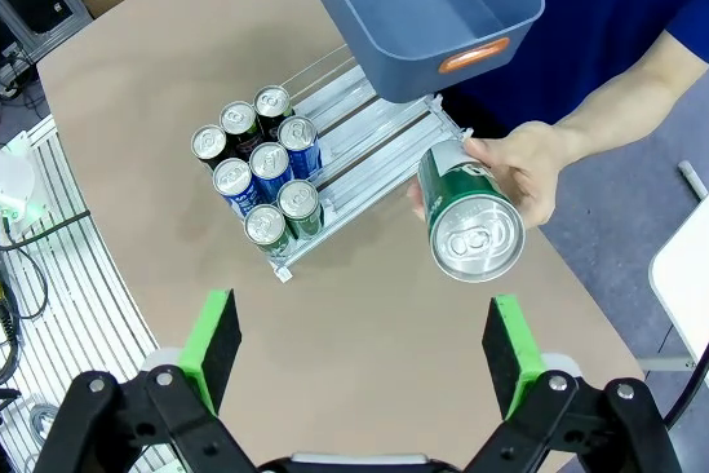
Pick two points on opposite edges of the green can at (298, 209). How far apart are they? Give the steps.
Physical span ≈ 4.5 cm
Endpoints: (285, 216), (318, 200)
Apparent span = √((318 - 285)² + (216 - 200)²) = 37 px
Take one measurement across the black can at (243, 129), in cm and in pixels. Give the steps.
Physical span ≈ 4.9 cm
Endpoints: (227, 137), (259, 122)
Apparent span = √((259 - 227)² + (137 - 122)²) = 35 px
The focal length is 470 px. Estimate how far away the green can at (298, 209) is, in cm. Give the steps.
Depth = focal length · physical span / apparent span = 470 · 4.5 / 37 = 57.2 cm
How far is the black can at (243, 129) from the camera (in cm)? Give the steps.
Depth = focal length · physical span / apparent span = 470 · 4.9 / 35 = 65.8 cm
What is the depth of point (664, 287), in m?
0.675
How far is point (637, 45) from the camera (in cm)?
53.3
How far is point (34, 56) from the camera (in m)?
1.697
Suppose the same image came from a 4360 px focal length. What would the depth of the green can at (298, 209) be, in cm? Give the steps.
Depth = focal length · physical span / apparent span = 4360 · 4.5 / 37 = 530.3 cm
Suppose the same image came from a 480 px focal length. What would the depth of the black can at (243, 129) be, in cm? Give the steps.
Depth = focal length · physical span / apparent span = 480 · 4.9 / 35 = 67.2 cm
